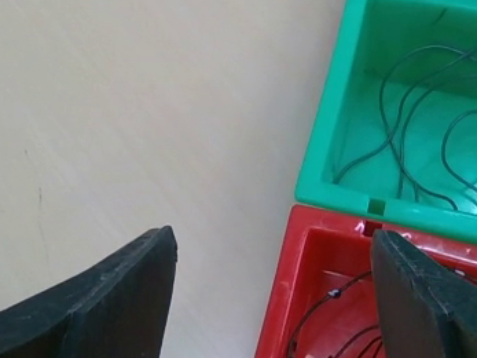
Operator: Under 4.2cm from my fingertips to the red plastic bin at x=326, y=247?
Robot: Nope.
